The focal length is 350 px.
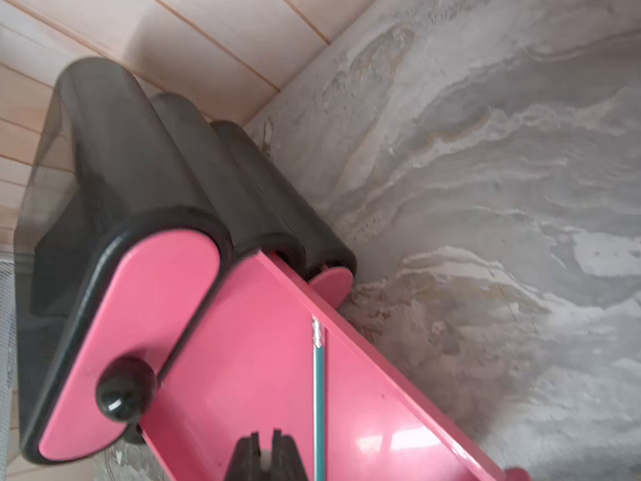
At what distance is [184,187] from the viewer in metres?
0.16

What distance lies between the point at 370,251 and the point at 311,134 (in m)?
0.13

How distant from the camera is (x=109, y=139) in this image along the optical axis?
0.580ft

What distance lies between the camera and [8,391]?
463 mm

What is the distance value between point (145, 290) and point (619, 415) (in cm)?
22.8

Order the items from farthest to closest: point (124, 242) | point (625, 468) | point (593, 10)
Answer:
1. point (593, 10)
2. point (625, 468)
3. point (124, 242)

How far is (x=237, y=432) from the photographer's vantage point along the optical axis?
0.23 m

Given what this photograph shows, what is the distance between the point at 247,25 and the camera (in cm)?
32.7

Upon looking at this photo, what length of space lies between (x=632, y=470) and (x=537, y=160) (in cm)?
14.6

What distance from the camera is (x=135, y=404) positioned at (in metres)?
0.16

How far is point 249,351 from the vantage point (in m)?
0.23

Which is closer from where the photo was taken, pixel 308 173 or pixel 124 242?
pixel 124 242

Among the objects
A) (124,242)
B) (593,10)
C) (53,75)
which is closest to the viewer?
(124,242)

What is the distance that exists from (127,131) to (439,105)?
20.5cm

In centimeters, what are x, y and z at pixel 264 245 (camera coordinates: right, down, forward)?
(-3.2, 0.3, 19.0)

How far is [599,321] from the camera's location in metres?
0.19

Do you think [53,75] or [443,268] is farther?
[53,75]

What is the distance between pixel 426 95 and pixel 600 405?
7.75 inches

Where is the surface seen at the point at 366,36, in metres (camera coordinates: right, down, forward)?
(0.035, -0.160, 0.310)

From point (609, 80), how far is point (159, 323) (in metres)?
0.26

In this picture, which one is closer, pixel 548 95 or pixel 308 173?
pixel 548 95

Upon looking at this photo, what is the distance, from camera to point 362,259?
27.7 cm

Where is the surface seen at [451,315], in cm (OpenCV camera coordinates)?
(8.0, 4.5, 23.2)
